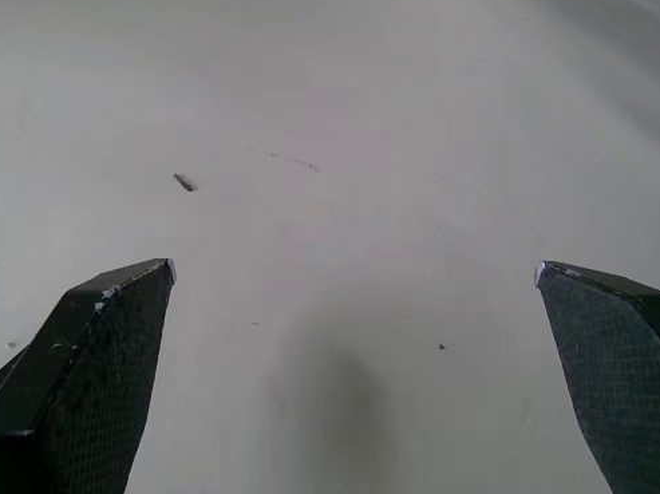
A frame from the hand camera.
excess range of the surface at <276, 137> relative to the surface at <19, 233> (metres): 0.037
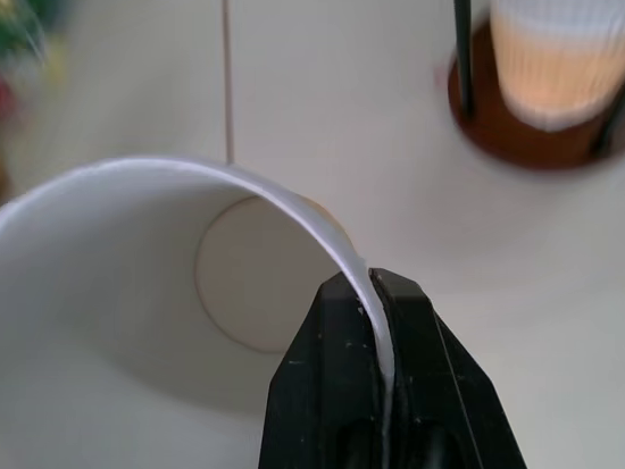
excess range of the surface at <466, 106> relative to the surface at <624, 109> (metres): 0.034
